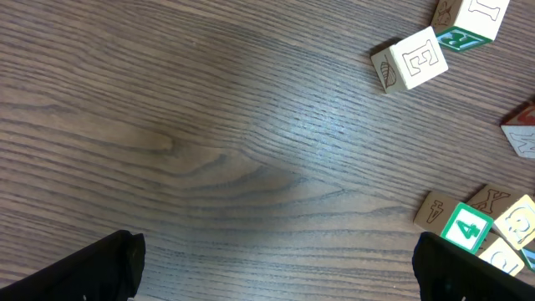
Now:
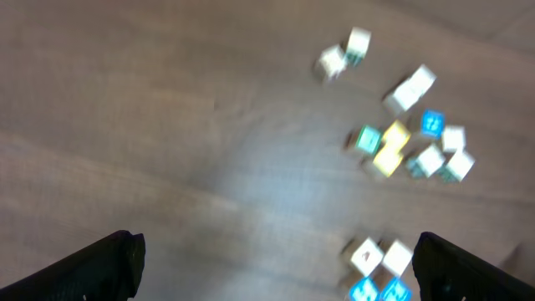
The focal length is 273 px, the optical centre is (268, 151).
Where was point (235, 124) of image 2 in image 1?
[210, 178]
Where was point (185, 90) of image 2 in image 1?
[112, 114]
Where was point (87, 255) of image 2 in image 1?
on the gripper
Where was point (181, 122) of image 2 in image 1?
[111, 177]
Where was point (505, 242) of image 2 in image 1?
out of view
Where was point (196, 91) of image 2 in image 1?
[133, 115]
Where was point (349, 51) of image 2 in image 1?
[458, 24]
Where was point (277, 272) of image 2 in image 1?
out of view
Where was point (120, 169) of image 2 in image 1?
[12, 263]
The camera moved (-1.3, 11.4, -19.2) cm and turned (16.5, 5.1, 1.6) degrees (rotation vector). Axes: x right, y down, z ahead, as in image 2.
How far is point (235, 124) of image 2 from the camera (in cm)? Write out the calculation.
Same point in image 1: (210, 178)
Lens distortion: small
With the camera's turn undone = (210, 178) rotated by (-16.5, -5.1, -1.6) degrees = (180, 266)
Shift in y = 266 - 124 = 142 px
Pixels from centre = 266 - 151 = 115 px
Depth = (focal length × move down - pixels from centre × move ahead) / shift = (273 × 11.4 - 115 × (-19.2)) / 142 = (3112.2 - (-2208)) / 142 = 5320.2 / 142 = 37.5 cm
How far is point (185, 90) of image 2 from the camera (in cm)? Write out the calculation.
Same point in image 1: (112, 114)
Lens distortion: small
With the camera's turn undone = (112, 114) rotated by (-16.5, -5.1, -1.6) degrees = (77, 198)
Shift in x = 77 - 185 = -108 px
Pixels from centre = 77 - 268 = -191 px
Depth = (focal length × move right - pixels from centre × move ahead) / shift = (273 × (-1.3) - (-191) × (-19.2)) / (-108) = (-354.9 - 3667.2) / (-108) = -4022.1 / (-108) = 37.2 cm
